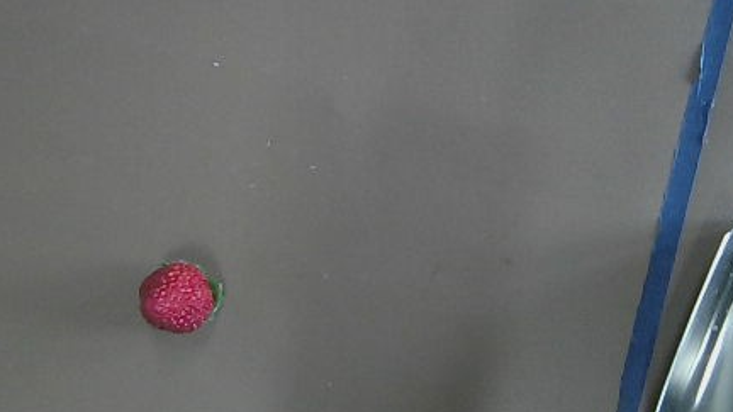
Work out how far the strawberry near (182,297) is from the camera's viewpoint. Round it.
approx. 34 cm

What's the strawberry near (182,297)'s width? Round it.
approx. 3 cm

